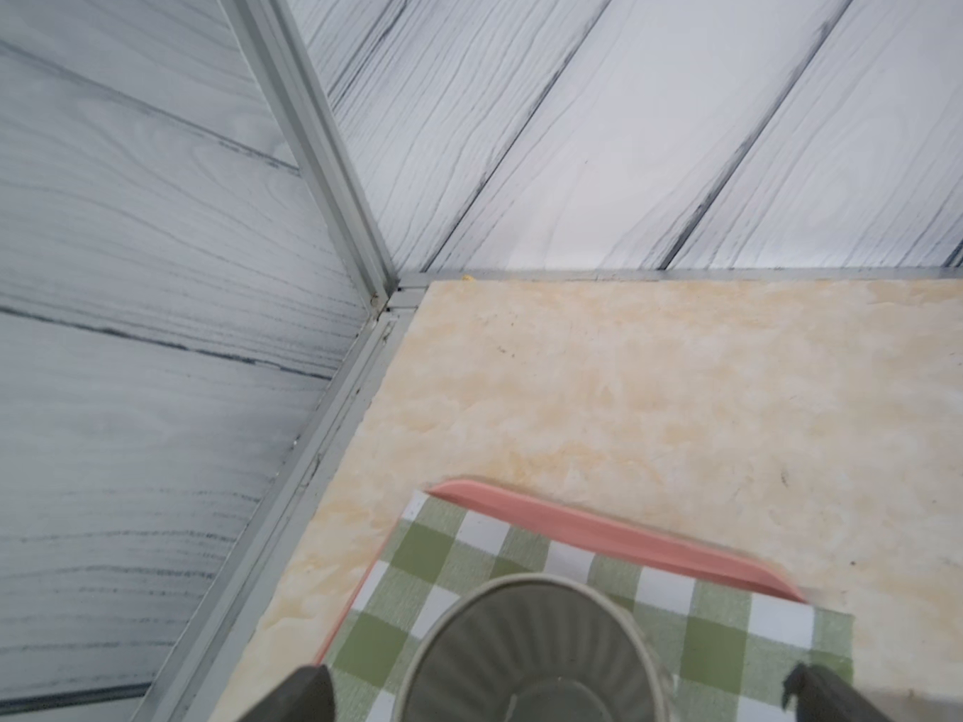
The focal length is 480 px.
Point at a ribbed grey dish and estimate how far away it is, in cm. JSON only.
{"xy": [515, 645], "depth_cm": 19.5}
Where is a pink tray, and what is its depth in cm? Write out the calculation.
Pixel: (588, 534)
Edges: (432, 487), (798, 590)
Apparent span = √((798 − 432)² + (590 − 487)²) = 380 px
True span ≈ 19.4 cm
Distance = focal length × true span / apparent span = 480 × 19.4 / 380 = 24.5 cm
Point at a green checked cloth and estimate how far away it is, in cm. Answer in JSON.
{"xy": [719, 622], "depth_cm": 21.1}
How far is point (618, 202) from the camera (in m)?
0.399
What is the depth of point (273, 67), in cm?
34.6
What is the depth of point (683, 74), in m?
0.335
